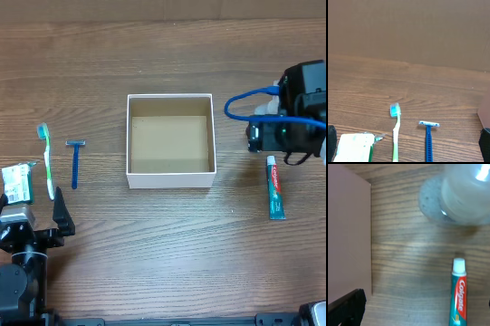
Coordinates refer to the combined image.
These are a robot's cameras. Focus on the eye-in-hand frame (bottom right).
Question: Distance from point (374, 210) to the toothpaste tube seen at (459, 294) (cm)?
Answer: Point (374, 210) lies at a distance from the toothpaste tube seen at (459, 294) of about 18.4 centimetres.

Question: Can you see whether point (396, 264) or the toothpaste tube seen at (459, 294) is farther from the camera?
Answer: Of point (396, 264) and the toothpaste tube seen at (459, 294), the one farther from the camera is point (396, 264).

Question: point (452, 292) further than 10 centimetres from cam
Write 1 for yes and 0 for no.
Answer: 1

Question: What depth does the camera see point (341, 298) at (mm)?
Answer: In camera coordinates, point (341, 298) has a depth of 82 millimetres.

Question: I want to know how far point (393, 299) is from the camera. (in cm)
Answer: Measured from the camera, point (393, 299) is 24.8 centimetres away.

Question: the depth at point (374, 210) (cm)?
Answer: Along the camera's viewing axis, point (374, 210) is 24.2 centimetres out.

